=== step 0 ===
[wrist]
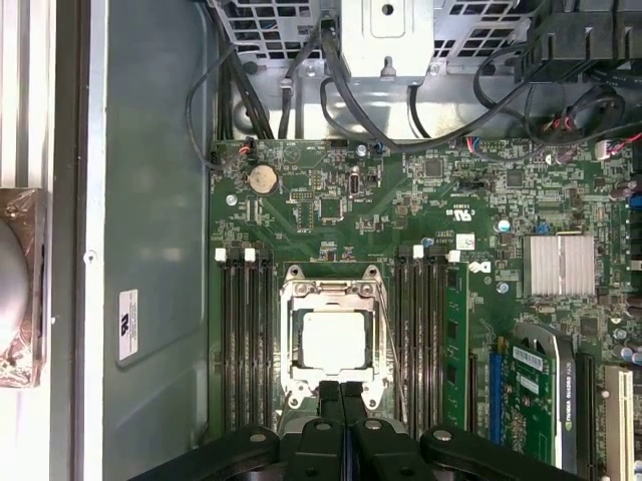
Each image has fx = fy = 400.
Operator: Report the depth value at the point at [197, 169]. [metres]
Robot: Along the camera's viewing axis, the point at [197, 169] is 0.273 metres out.
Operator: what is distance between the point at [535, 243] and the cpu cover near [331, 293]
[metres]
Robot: Between the point at [535, 243] and the cpu cover near [331, 293], the distance is 0.145 metres.
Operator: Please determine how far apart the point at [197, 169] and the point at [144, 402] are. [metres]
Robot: The actual distance between the point at [197, 169] and the point at [144, 402] is close to 0.151 metres.
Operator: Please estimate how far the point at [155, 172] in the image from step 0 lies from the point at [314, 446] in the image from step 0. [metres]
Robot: Between the point at [155, 172] in the image from step 0 and the point at [314, 446] in the image from step 0, the distance is 0.164 metres.
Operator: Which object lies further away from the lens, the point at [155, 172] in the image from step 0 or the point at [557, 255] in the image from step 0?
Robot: Of the two, the point at [155, 172] in the image from step 0 and the point at [557, 255] in the image from step 0, the farther is the point at [557, 255] in the image from step 0.
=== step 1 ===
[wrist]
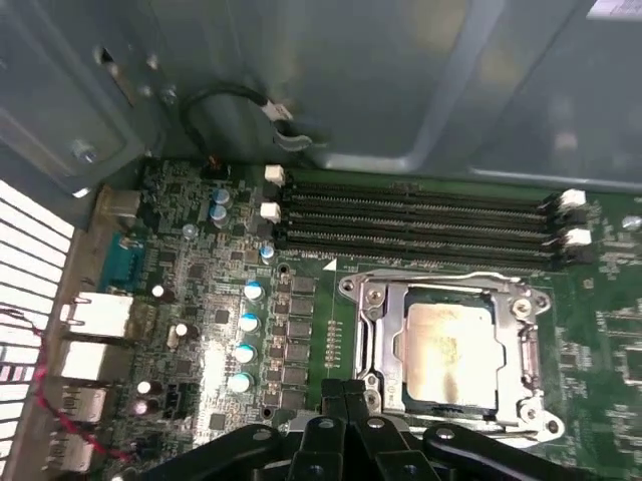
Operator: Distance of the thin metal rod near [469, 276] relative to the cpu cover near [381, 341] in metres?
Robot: The distance from the cpu cover near [381, 341] to the thin metal rod near [469, 276] is 0.055 metres.
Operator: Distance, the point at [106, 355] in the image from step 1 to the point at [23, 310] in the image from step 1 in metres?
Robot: The point at [23, 310] in the image from step 1 lies at a distance from the point at [106, 355] in the image from step 1 of about 0.035 metres.
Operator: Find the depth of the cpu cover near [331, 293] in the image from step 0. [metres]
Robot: Measured from the camera, the cpu cover near [331, 293] in the image from step 0 is 0.281 metres away.
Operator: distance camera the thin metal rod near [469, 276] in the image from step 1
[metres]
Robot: Looking through the camera, the thin metal rod near [469, 276] in the image from step 1 is about 0.193 metres away.
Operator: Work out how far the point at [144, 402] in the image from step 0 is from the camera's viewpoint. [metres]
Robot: Along the camera's viewing axis, the point at [144, 402] in the image from step 0 is 0.198 metres out.
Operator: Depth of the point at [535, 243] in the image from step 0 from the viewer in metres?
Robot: The range from the camera to the point at [535, 243] in the image from step 0 is 0.273 metres.
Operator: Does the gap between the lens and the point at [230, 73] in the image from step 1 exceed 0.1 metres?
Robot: Yes
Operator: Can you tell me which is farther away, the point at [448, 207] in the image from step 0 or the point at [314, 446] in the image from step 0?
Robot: For the point at [448, 207] in the image from step 0 versus the point at [314, 446] in the image from step 0, the deeper object is the point at [448, 207] in the image from step 0.
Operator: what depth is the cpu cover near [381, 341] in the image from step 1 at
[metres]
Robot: From where the picture was taken, the cpu cover near [381, 341] in the image from step 1 is about 0.180 metres away.
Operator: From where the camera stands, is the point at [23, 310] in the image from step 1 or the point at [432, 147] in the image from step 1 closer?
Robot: Of the point at [23, 310] in the image from step 1 and the point at [432, 147] in the image from step 1, the one in front from the camera's view is the point at [23, 310] in the image from step 1.
